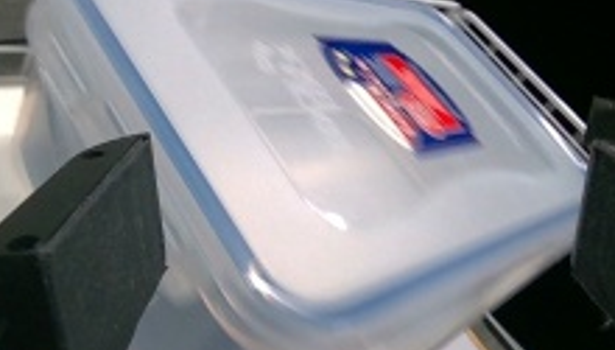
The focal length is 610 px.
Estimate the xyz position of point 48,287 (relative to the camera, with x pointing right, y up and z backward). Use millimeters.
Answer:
(-31, -14, -74)

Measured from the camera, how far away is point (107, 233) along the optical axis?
92 millimetres

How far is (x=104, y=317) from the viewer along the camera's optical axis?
3.52 inches

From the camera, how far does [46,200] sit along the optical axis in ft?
0.283

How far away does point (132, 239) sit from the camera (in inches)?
4.06

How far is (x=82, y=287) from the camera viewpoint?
0.271 ft

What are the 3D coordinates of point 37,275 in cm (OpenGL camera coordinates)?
(-3.2, -1.2, -7.3)

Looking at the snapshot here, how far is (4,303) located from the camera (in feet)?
0.245

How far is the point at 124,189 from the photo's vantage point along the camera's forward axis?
10.0 cm

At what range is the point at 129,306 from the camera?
10.0 centimetres

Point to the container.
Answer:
[297,166]
